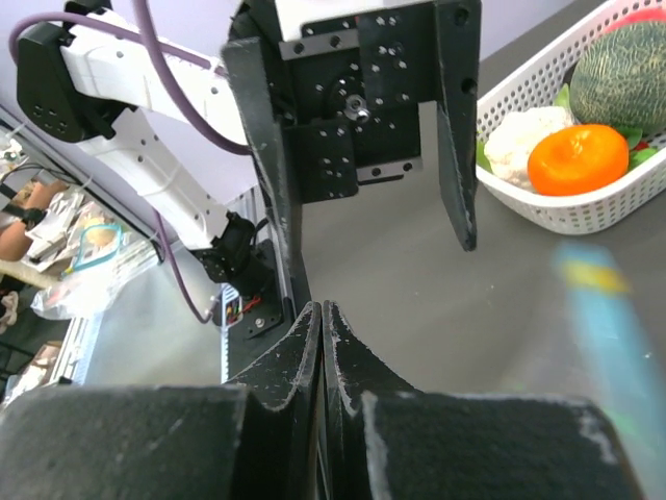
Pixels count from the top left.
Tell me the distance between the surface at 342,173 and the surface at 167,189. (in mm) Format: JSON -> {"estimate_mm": 316}
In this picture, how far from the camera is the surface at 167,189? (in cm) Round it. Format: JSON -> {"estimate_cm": 49}
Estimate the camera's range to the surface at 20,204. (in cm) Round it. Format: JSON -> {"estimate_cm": 146}
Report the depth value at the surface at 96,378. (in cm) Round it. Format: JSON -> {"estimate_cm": 78}
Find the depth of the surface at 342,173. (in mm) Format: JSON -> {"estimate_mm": 251}
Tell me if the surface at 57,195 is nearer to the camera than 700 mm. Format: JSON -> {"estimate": false}
